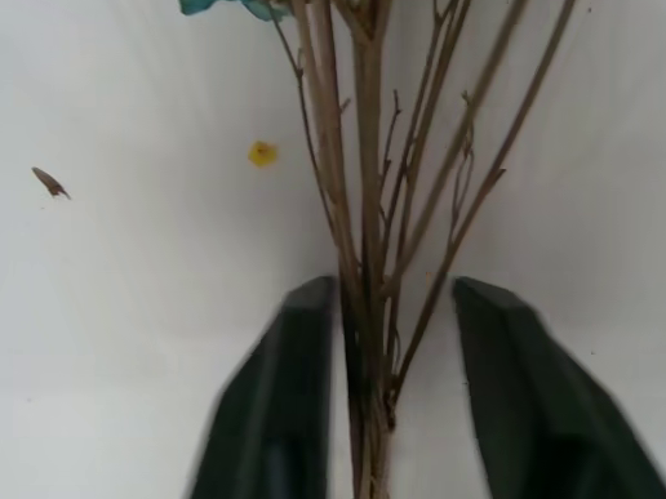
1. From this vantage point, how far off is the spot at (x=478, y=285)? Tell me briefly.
The camera sees the spot at (x=478, y=285) at a depth of 0.097m.
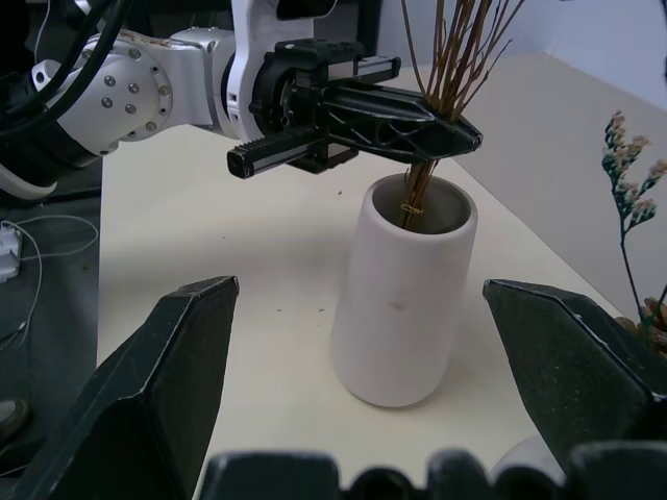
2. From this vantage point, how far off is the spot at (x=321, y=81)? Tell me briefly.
The camera sees the spot at (x=321, y=81) at a depth of 0.191m.
